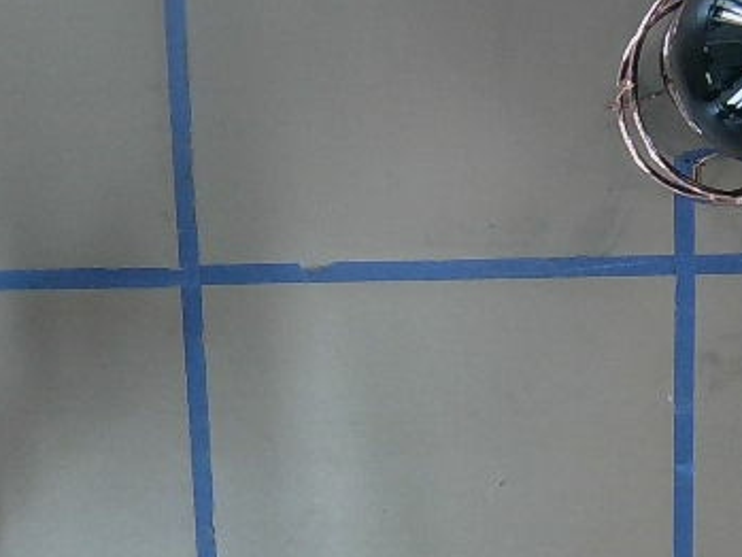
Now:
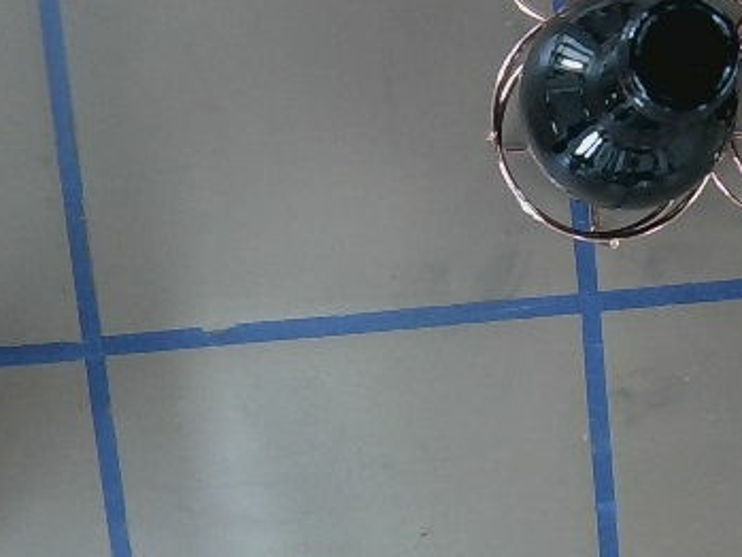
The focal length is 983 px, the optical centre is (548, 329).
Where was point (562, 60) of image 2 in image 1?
[722, 13]
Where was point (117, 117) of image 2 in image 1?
[231, 47]
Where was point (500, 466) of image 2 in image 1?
[583, 421]
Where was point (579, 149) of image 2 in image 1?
[731, 100]
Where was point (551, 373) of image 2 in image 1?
[641, 332]
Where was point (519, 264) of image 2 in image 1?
[618, 222]
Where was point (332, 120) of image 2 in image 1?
[444, 64]
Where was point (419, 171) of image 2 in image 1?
[527, 121]
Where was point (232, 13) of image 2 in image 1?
out of view
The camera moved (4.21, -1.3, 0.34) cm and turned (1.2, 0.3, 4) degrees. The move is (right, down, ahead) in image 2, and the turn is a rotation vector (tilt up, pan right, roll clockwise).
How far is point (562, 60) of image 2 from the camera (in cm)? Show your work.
Same point in image 1: (722, 13)
Lens distortion: small
Without the rotation = (722, 13) rotated by (-1.2, -0.3, -4) degrees = (694, 25)
Disparity in x = 694 - 562 = 132 px
Pixels from centre = 694 - 548 = 146 px
Depth = (focal length * move right - pixels from centre * move ahead) / disparity = (983 * 4.21 - 146 * 0.34) / 132 = (4138.43 - 49.64) / 132 = 4088.79 / 132 = 31.0 cm
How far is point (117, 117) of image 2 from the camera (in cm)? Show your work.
Same point in image 1: (231, 47)
Lens distortion: small
Without the rotation = (231, 47) rotated by (-1.2, -0.3, -4) degrees = (209, 91)
Disparity in x = 209 - 117 = 92 px
Pixels from centre = 209 - 548 = -339 px
Depth = (focal length * move right - pixels from centre * move ahead) / disparity = (983 * 4.21 - (-339) * 0.34) / 92 = (4138.43 - (-115.26)) / 92 = 4253.69 / 92 = 46.2 cm
